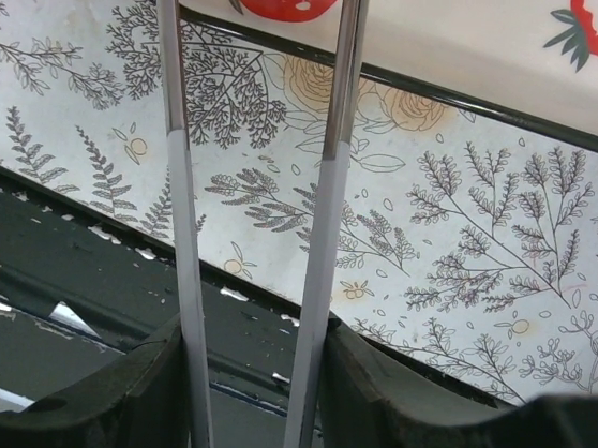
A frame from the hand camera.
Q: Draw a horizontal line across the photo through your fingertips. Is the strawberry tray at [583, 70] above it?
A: Yes.
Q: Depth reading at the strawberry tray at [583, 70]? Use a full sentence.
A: The camera is separated from the strawberry tray by 19.0 centimetres.
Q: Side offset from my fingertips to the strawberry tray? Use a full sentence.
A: Measured sideways from the fingers, the position of the strawberry tray is 13.6 centimetres to the right.
